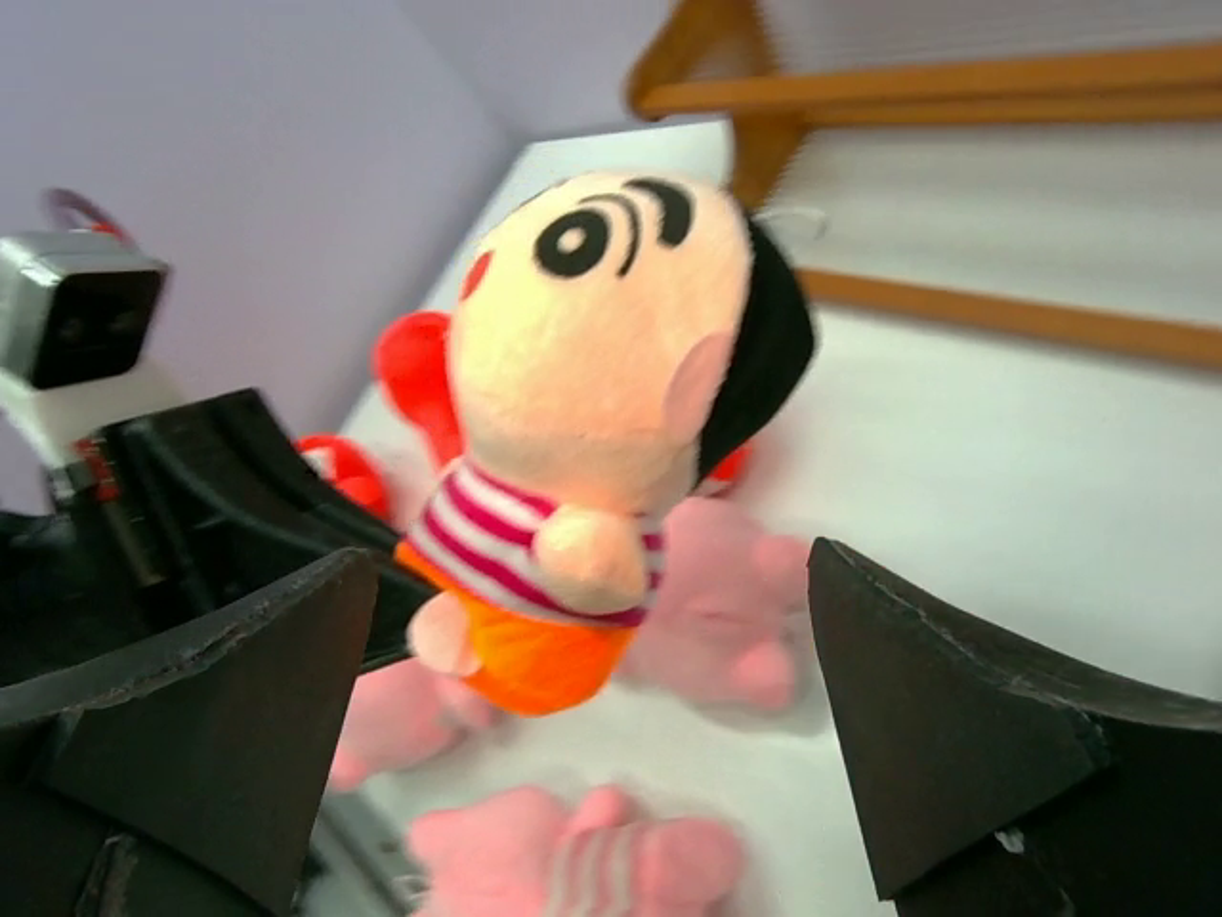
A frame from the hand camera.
**Considering only the image's vertical axis, to reach the pink striped animal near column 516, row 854, which way does the orange-footed doll need to move?
(A) up
(B) down**
B

**In camera depth, does carrying the orange-footed doll to the pink striped animal take it farther from the lens or closer to the lens?
(A) closer
(B) farther**
B

**Is the orange-footed doll too wide for fingers limited to a 0.2 m opening?
(A) No
(B) Yes**
A

